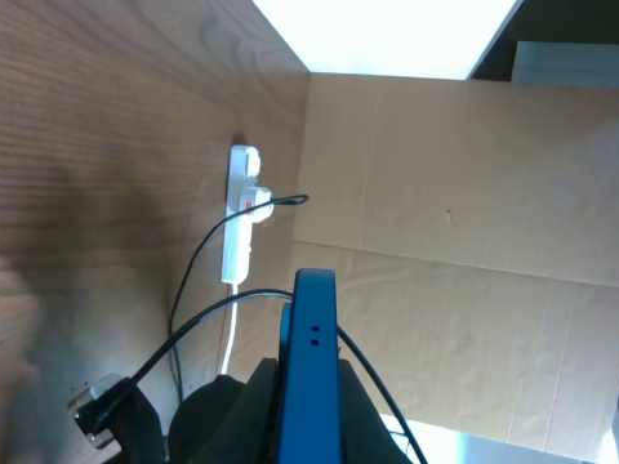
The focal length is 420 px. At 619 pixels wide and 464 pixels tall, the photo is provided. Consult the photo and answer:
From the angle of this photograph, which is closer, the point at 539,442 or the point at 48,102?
the point at 48,102

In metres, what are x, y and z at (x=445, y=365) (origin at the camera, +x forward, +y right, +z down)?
(0.978, 0.318, 0.313)

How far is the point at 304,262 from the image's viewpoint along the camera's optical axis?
3.392 feet

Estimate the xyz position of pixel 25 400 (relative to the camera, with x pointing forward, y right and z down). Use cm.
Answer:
(30.0, -20.6, 12.2)

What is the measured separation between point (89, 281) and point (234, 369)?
448 millimetres

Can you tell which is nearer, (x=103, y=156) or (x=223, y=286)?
(x=103, y=156)

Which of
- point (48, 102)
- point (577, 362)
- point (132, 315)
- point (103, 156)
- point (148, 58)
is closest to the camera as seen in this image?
point (48, 102)

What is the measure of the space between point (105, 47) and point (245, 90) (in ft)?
1.034

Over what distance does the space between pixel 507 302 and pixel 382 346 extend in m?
0.301

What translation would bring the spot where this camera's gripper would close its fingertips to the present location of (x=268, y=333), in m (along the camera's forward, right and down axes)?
(0.861, -0.092, 0.197)

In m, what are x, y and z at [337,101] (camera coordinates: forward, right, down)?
(0.990, 0.065, -0.309)

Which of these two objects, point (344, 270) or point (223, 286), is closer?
point (223, 286)

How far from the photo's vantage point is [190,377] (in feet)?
1.883

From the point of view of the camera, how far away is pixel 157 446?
0.317 m

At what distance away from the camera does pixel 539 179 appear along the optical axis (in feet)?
2.923

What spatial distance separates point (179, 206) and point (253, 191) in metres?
0.131

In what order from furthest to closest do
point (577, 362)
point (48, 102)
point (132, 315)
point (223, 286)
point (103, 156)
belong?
point (577, 362), point (223, 286), point (132, 315), point (103, 156), point (48, 102)

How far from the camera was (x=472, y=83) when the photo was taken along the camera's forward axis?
35.86 inches

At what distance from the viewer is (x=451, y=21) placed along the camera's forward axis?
615mm

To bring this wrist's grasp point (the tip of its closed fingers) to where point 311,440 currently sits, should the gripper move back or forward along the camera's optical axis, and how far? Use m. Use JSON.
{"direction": "back", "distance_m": 0.029}

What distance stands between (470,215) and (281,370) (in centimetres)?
92.4

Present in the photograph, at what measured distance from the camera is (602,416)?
89.7 cm

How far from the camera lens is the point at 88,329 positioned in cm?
35.7

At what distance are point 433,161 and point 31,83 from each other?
0.820m

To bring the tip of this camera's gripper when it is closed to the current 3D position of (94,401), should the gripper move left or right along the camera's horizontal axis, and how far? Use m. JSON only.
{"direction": "left", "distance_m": 0.146}

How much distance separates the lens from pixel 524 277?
0.917 meters

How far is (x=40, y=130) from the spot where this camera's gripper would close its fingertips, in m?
0.278
